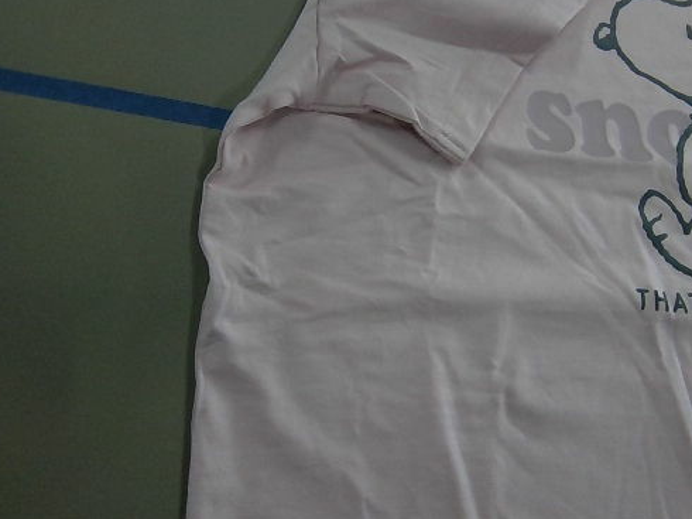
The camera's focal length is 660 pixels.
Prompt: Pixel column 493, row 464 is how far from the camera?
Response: 27.6 cm

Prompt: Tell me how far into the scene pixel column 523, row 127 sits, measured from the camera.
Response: 31.4 cm

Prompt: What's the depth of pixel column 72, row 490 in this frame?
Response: 24.8 cm

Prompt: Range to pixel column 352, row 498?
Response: 26.4 cm

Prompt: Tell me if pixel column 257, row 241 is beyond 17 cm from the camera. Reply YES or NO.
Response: YES

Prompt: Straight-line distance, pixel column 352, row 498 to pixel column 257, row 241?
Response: 11.1 cm

